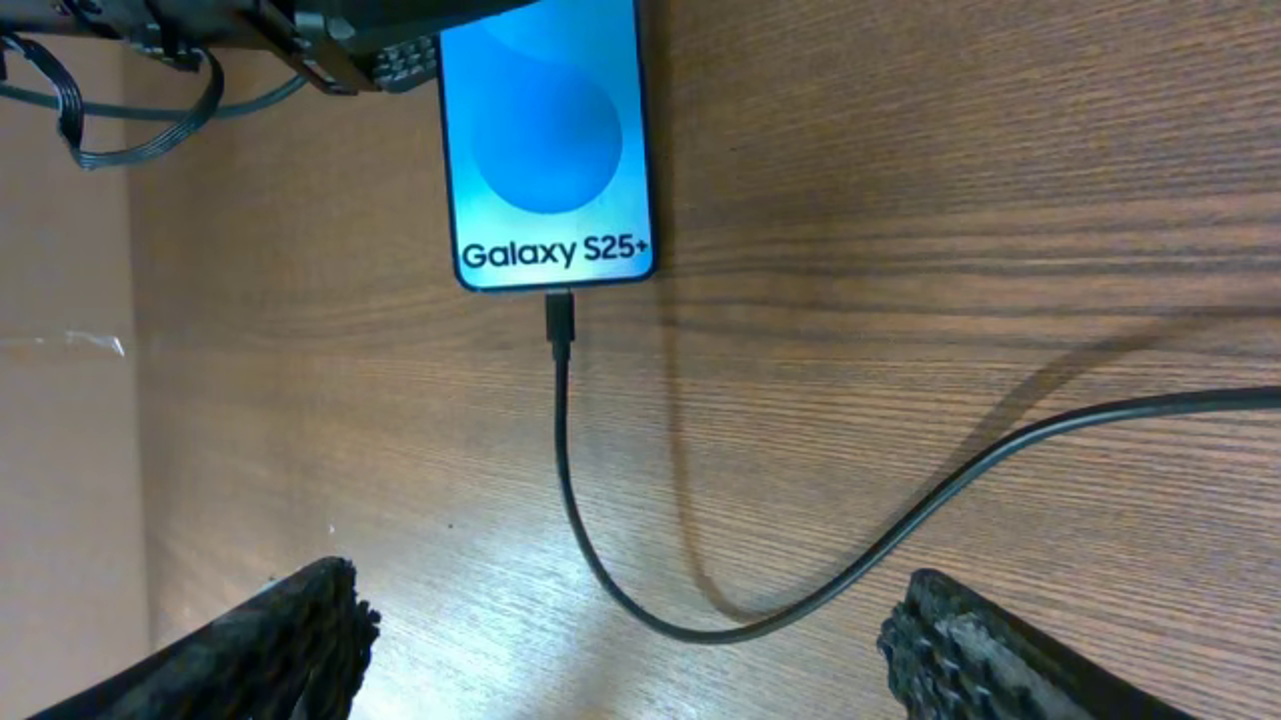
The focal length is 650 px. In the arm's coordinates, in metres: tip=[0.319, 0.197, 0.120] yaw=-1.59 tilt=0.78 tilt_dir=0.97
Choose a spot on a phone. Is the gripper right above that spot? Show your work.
Phone: pixel (553, 223)
Where the gripper would land: (913, 463)
Error right in the picture ≈ -0.117 m
Error up in the picture ≈ 0.080 m
Picture right, in the arm's axes = (cos(yaw), sin(yaw)) = (cos(-1.59), sin(-1.59)) = (-0.019, -1.000)
Picture up, in the arm's axes = (-sin(yaw), cos(yaw)) = (1.000, -0.019)
Move = error right × picture right + error up × picture up = -0.117 × (-0.019, -1.000) + 0.080 × (1.000, -0.019) = (0.082, 0.115) m
Target = tip + move = (0.319, 0.197) + (0.082, 0.115) = (0.401, 0.312) m
Length of the move = √(0.082² + 0.115²) = 0.141 m
Lined up (within 0.02 m)? 0.141 ≥ 0.02, so no
